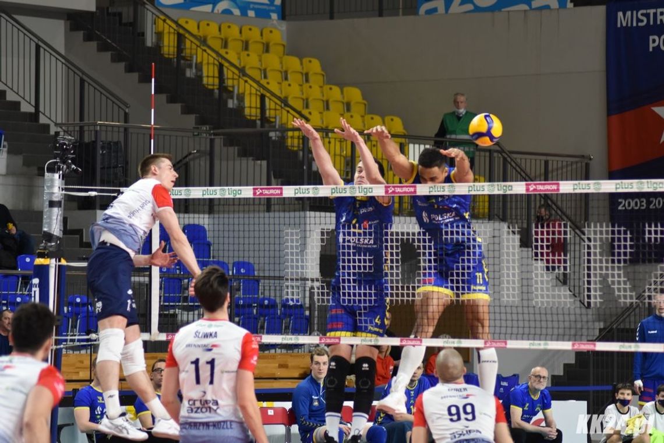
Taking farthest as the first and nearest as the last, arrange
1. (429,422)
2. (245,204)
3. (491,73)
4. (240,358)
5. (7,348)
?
(491,73), (245,204), (7,348), (429,422), (240,358)

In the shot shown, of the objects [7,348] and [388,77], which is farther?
[388,77]

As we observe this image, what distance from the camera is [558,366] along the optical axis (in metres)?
19.8

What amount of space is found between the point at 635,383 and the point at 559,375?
4656mm

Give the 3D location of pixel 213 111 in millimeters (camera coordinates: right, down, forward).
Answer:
(-2291, -2122, 21469)

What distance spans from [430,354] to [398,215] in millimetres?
2388

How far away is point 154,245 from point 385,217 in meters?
2.44

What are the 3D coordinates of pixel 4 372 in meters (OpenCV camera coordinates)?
(-1.89, 0.87, 6.42)

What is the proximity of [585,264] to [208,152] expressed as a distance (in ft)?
33.4

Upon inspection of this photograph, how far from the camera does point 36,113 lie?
19.7 m

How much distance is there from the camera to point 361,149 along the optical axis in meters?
9.63

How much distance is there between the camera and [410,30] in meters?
23.8

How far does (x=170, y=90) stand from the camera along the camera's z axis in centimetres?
2139

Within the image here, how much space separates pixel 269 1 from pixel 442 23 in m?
4.00

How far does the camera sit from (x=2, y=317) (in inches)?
502

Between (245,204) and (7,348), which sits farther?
(245,204)

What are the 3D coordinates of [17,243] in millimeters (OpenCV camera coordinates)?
(-4726, 328, 16672)

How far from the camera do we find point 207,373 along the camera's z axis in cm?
706

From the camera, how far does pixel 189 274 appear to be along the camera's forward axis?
15.1 m

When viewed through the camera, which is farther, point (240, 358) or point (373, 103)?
point (373, 103)

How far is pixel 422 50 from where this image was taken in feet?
77.8

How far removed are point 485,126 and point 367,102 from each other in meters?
15.1

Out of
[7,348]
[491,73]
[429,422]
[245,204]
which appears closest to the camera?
[429,422]
